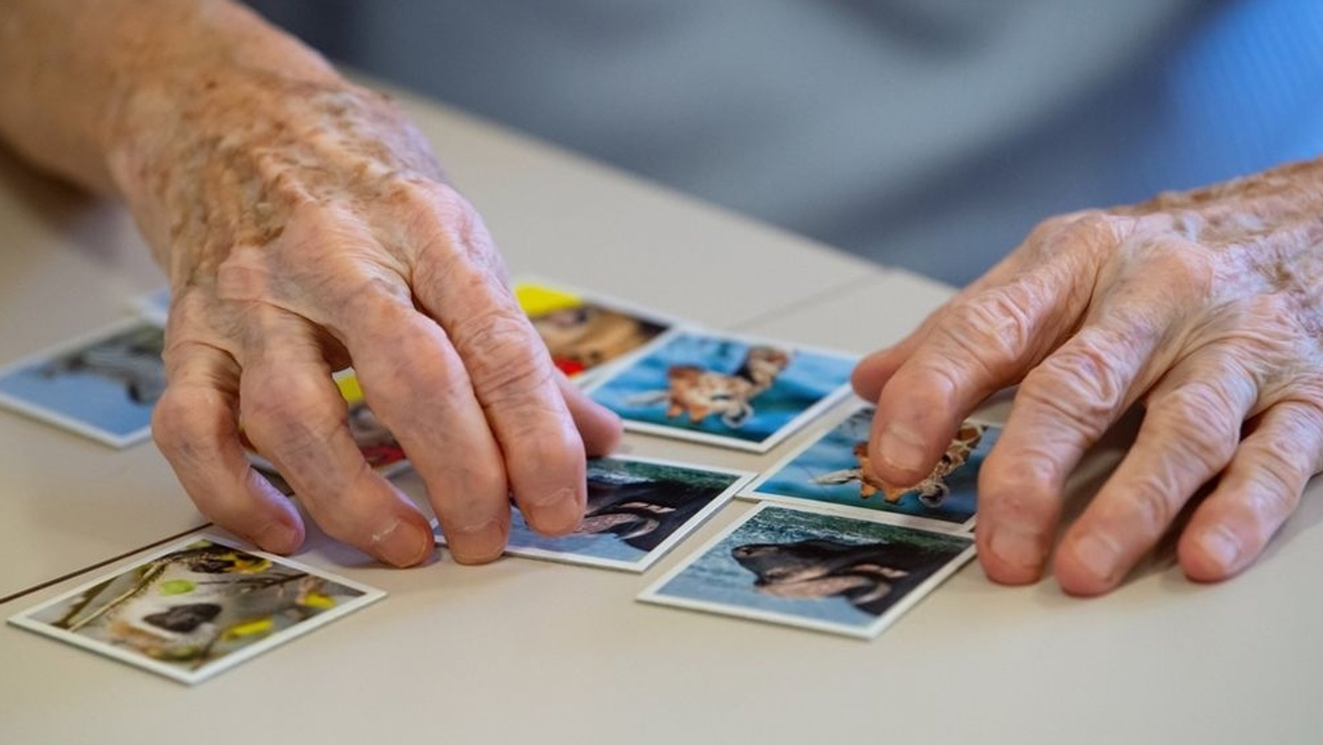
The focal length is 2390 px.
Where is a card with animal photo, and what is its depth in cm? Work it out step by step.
Location: (197, 608)
Endpoints: (10, 621), (382, 592)
Apparent size = sqrt((382 - 10)**2 + (621 - 592)**2) = 373 px
True size ~ 7.9 cm
Depth = focal length * true size / apparent size = 2390 * 7.9 / 373 = 50.6 cm
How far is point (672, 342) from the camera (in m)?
0.63
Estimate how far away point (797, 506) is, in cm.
52.8
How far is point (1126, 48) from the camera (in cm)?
69.8
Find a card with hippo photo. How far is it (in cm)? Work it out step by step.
Location: (814, 569)
Endpoints: (639, 596), (973, 554)
Apparent size = sqrt((973 - 639)**2 + (596 - 554)**2) = 337 px
True size ~ 7.0 cm
Depth = focal length * true size / apparent size = 2390 * 7.0 / 337 = 49.6 cm
